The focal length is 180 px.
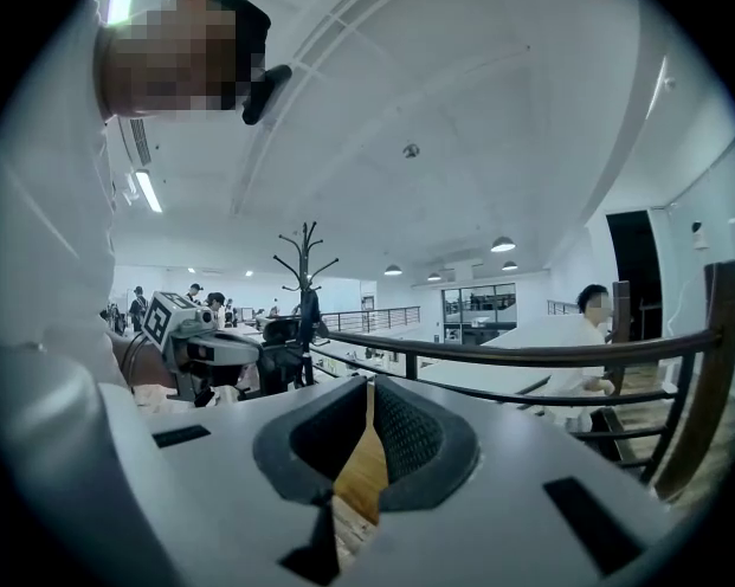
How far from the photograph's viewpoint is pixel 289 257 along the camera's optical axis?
5572 mm

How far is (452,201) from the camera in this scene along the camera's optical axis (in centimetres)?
359.6

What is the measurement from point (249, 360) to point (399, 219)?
4883 mm

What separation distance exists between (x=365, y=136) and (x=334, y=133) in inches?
17.96

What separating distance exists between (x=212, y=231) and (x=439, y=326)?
8.69m

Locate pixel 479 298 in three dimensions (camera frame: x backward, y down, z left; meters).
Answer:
(-6.837, 0.246, -4.773)

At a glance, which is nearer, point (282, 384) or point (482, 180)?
point (282, 384)

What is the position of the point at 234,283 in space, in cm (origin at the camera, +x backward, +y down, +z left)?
(-552.7, -33.7, 472.6)

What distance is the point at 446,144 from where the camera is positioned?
2175 mm

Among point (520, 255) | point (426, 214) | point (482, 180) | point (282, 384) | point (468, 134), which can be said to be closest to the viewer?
point (282, 384)

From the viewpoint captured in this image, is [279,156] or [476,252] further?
[476,252]

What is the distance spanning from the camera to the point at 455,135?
6.450 ft

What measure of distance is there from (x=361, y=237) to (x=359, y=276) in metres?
1.40

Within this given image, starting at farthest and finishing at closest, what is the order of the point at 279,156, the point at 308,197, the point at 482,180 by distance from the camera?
the point at 308,197 > the point at 482,180 > the point at 279,156

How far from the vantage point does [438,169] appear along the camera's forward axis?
2.73 meters

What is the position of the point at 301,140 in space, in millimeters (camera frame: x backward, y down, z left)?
(-2072, -2282, 999)

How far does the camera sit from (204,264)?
382.8cm

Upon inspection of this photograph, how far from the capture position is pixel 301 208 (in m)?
3.91

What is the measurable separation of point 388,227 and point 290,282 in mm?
3884

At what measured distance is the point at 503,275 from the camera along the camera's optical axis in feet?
19.80

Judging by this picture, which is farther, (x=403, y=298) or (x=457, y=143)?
(x=403, y=298)

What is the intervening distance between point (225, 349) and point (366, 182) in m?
3.74

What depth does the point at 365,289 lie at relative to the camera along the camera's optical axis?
22.382 ft
